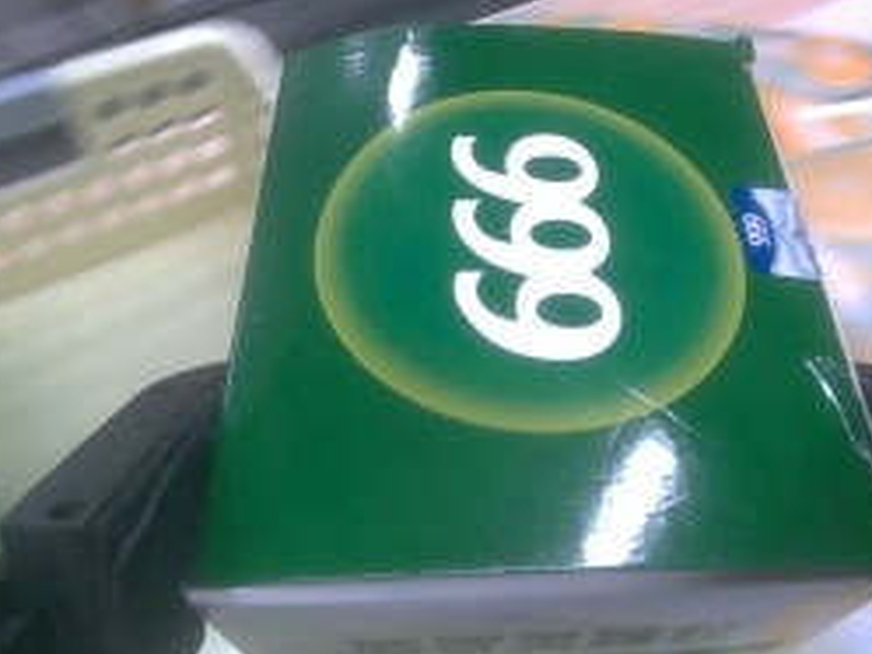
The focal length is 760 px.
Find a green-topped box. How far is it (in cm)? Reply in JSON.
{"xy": [551, 501], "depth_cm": 6.8}
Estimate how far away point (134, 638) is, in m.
0.065
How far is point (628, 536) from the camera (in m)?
0.066
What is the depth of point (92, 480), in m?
0.066
